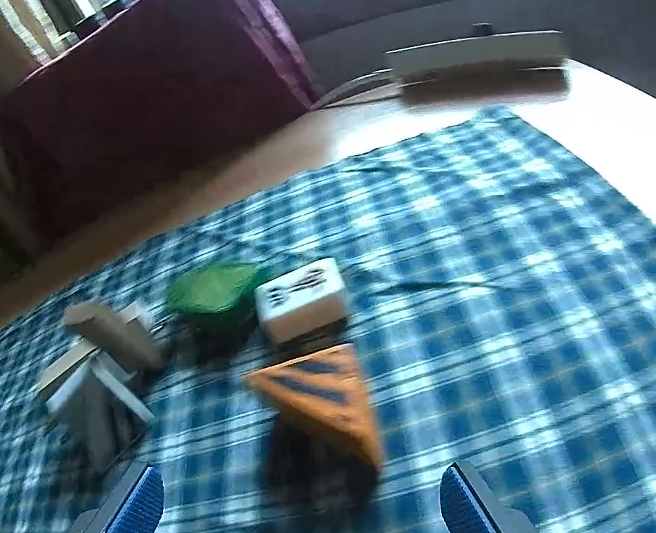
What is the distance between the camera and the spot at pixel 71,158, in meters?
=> 0.531 m
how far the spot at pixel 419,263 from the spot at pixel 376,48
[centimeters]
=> 54.5 cm
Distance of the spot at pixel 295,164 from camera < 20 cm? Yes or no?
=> no
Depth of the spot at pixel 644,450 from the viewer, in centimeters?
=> 10.9 cm
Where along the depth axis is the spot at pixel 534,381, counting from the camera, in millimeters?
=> 147 mm
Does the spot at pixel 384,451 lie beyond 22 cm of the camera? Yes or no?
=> no
